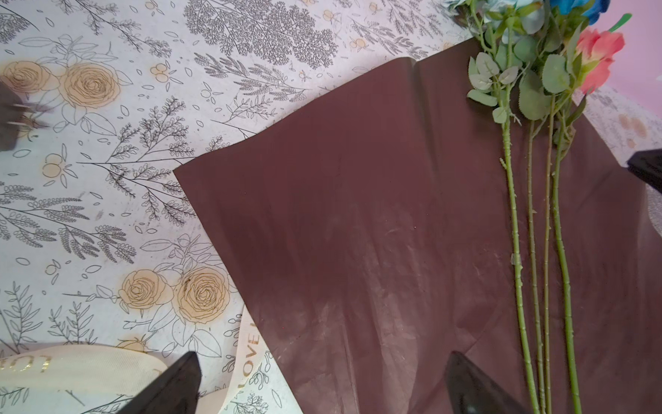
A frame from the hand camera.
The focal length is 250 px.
[request] Which is nearer to the camera, would you say: the flowers at pixel (514, 219) or the paper at pixel (364, 219)?
[reply] Going with the paper.
[request] Tell me the distance from the viewpoint to the spot at pixel (495, 59). Measure in inches.
[reply] The spot at pixel (495, 59) sits about 14.1 in away.
[request] Which has more distance from the camera: the cream ribbon at pixel (73, 371) or the spot at pixel (472, 308)?
[reply] It's the spot at pixel (472, 308).
[request] Which sits closer to the camera, the spot at pixel (339, 25) or the spot at pixel (29, 153), in this frame?
[reply] The nearer one is the spot at pixel (29, 153).
[request] How much distance separates the camera from the spot at pixel (213, 266), in inches?
[reply] I'd say 7.6 in.
[request] Depth to the spot at pixel (108, 326), please. Measure in inches.
[reply] I'd estimate 6.4 in.
